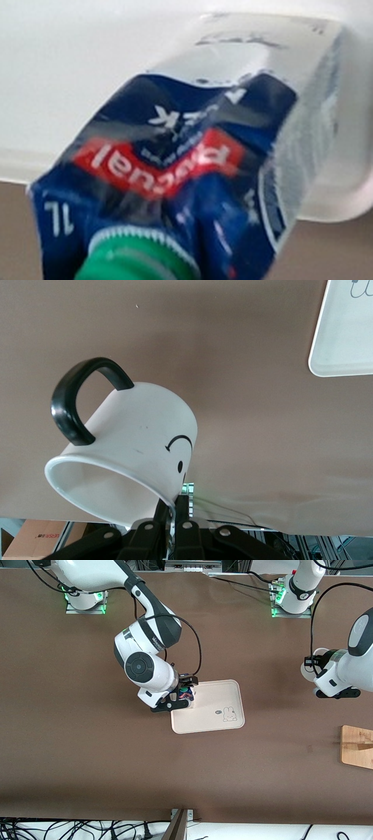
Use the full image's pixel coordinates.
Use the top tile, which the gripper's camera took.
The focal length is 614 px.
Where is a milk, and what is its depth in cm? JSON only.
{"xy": [195, 170], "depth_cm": 16.1}
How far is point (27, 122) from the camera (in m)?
0.382
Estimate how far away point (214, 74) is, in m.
0.213
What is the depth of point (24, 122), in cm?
38.2
